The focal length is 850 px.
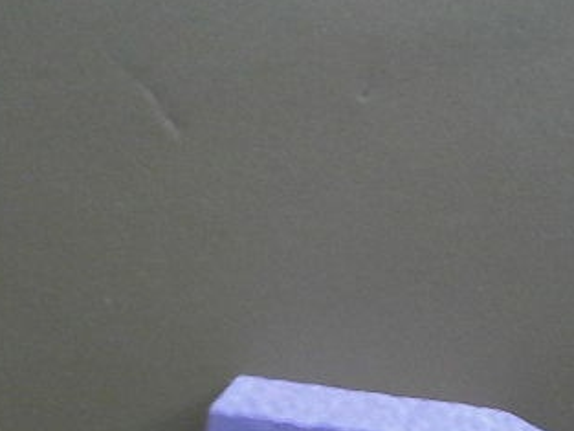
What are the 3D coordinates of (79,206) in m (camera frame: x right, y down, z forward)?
(-0.046, -0.002, 0.193)

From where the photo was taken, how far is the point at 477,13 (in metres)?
0.196

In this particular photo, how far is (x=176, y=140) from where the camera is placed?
0.194 m

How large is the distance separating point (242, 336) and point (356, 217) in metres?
0.037

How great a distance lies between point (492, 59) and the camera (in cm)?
19.5

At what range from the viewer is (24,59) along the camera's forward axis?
19.7cm

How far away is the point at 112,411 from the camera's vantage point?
0.188 m

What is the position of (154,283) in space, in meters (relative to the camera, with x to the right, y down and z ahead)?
(-0.029, 0.015, 0.191)

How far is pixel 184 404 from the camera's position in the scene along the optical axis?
0.188 meters

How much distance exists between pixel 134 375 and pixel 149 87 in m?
0.065

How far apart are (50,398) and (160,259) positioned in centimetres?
3.8

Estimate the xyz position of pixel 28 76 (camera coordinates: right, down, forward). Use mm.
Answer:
(-59, -32, 197)

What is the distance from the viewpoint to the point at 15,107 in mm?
196

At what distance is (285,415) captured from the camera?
0.428ft

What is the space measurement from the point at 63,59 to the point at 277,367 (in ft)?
0.281

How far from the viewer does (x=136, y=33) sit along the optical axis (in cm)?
19.7

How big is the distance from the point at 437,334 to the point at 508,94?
5.8cm

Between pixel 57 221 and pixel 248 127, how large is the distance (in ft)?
0.156
